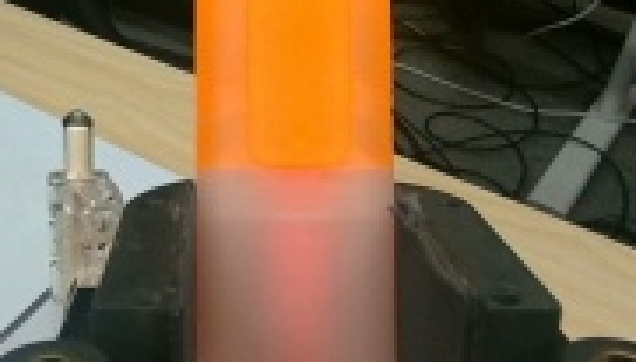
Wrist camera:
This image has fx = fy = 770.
Which is further into the scene, pixel [606, 205] or pixel [448, 54]? Pixel [448, 54]
